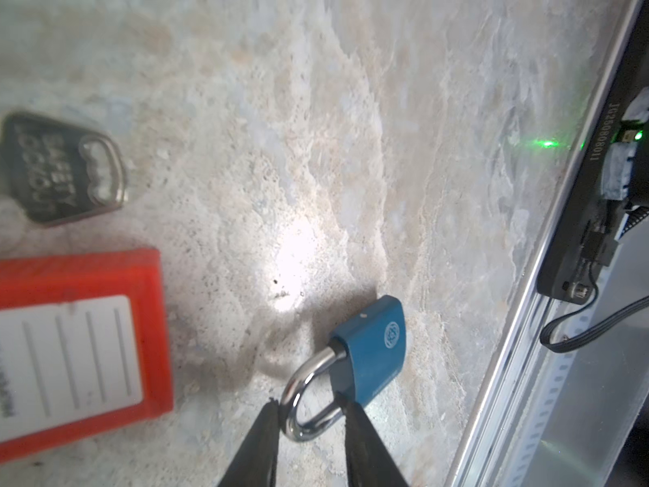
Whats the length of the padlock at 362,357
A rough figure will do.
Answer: Approx. 6 centimeters.
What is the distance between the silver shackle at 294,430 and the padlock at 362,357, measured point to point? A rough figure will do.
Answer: Approx. 3 centimeters.
